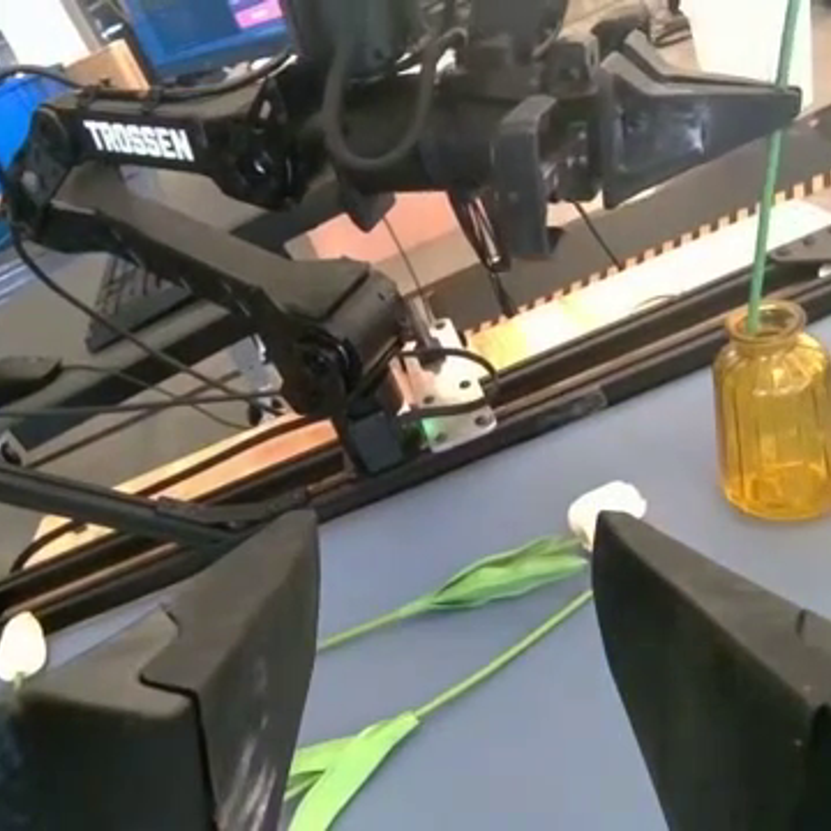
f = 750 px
gripper approach offset of the stem at (525, 645):
9 inches
gripper approach offset of the yellow vase at (785, 460):
10 inches
gripper lateral delta to the yellow vase at (785, 460):
right by 7 inches
lateral correction for the stem at (525, 645):
right
vertical error from the gripper's centerline to the stem at (525, 645), wrist view:
down by 8 inches
